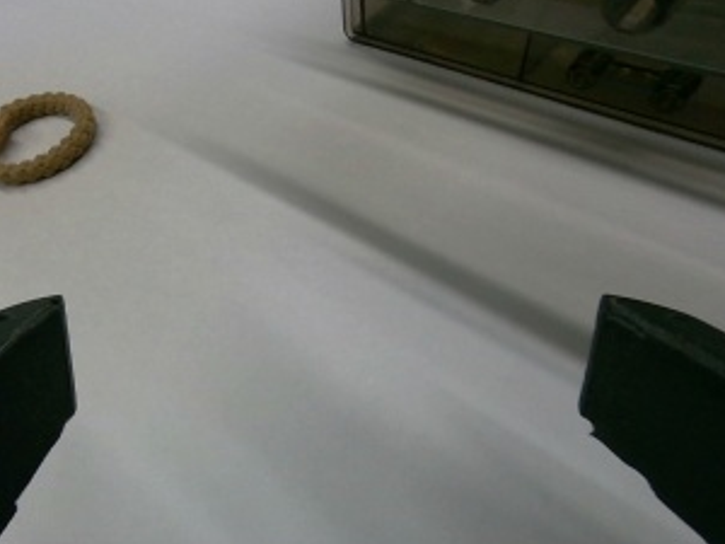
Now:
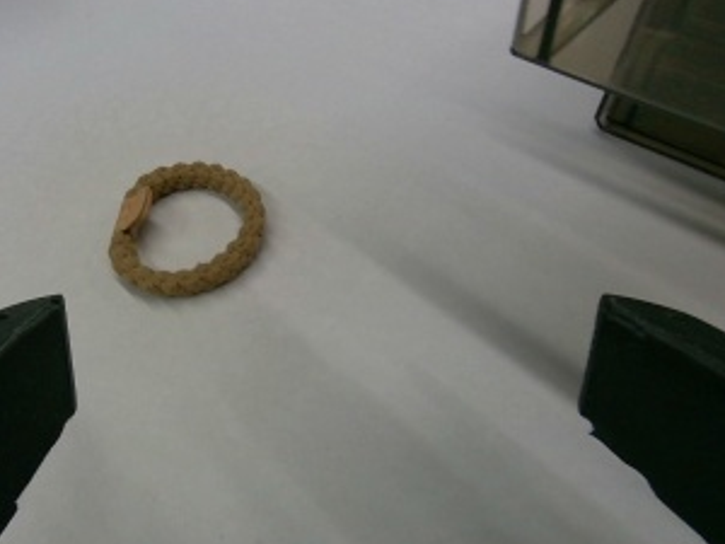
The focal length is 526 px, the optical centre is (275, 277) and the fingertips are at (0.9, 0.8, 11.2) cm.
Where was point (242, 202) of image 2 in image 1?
[78, 115]
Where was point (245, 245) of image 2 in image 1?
[74, 138]
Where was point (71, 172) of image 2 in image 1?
out of view
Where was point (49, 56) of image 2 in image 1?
out of view
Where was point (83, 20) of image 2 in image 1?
out of view
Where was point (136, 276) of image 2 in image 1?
out of view
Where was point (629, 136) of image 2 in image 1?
[370, 42]
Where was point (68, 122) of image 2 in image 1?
out of view
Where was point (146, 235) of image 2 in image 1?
[6, 149]
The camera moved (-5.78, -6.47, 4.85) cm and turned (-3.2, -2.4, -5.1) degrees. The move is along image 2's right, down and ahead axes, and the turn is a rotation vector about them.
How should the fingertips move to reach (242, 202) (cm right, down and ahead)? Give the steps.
In image 1: (78, 115)
Lens distortion: small
Without the rotation = (78, 115) rotated by (3.2, 2.4, 5.1) degrees = (116, 69)
Shift in y = 69 - 202 = -133 px
Pixels from centre = 69 - 277 = -208 px
Depth = (focal length · move down - pixels from centre · move ahead) / shift = (526 · (-6.47) - (-208) · 4.85) / (-133) = (-3403.22 - (-1008.8)) / (-133) = -2394.42 / (-133) = 18.0 cm
Right of the camera = (x - centre x) · depth / focal length = (242 - 275) · 18.0 / 526 = -1.1 cm
Down from the camera = (y - centre y) · depth / focal length = (202 - 277) · 18.0 / 526 = -2.6 cm
Offset = (right, down, depth) - fingertips = (-1.1, -2.6, 18.0) - (0.9, 0.8, 11.2) = (-2.0, -3.4, 6.8) cm
Between the fingers? no
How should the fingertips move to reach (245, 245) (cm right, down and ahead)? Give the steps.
In image 1: (74, 138)
Lens distortion: small
Without the rotation = (74, 138) rotated by (3.2, 2.4, 5.1) degrees = (110, 92)
Shift in y = 92 - 245 = -153 px
Pixels from centre = 92 - 277 = -185 px
Depth = (focal length · move down - pixels from centre · move ahead) / shift = (526 · (-6.47) - (-185) · 4.85) / (-153) = (-3403.22 - (-897.25)) / (-153) = -2505.97 / (-153) = 16.4 cm
Right of the camera = (x - centre x) · depth / focal length = (245 - 275) · 16.4 / 526 = -0.9 cm
Down from the camera = (y - centre y) · depth / focal length = (245 - 277) · 16.4 / 526 = -1.0 cm
Offset = (right, down, depth) - fingertips = (-0.9, -1.0, 16.4) - (0.9, 0.8, 11.2) = (-1.8, -1.8, 5.2) cm
Between the fingers? no
